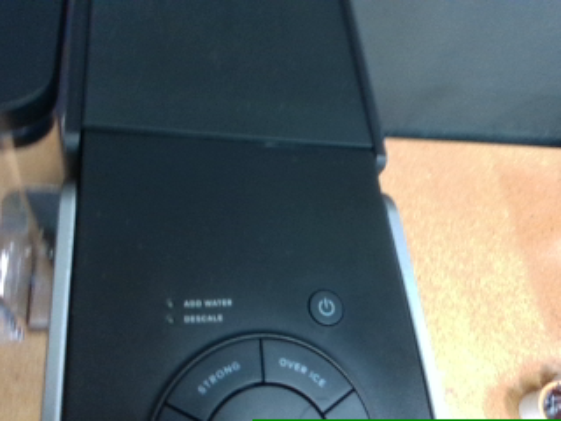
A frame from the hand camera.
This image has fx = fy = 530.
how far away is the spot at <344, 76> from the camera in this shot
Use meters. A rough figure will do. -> About 0.23 meters
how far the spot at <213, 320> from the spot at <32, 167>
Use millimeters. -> About 109 millimeters
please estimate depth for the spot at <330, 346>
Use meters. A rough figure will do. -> About 0.17 meters
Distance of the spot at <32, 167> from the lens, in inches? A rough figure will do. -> About 9 inches
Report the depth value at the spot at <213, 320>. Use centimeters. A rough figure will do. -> About 16 centimeters
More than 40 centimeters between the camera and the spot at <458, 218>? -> Yes
